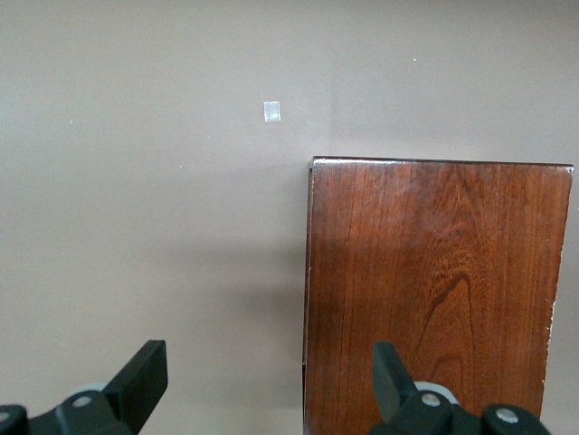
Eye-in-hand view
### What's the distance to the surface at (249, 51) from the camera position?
52.8 cm

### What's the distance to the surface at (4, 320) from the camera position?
59.3 cm

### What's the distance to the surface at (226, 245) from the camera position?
56.9 cm

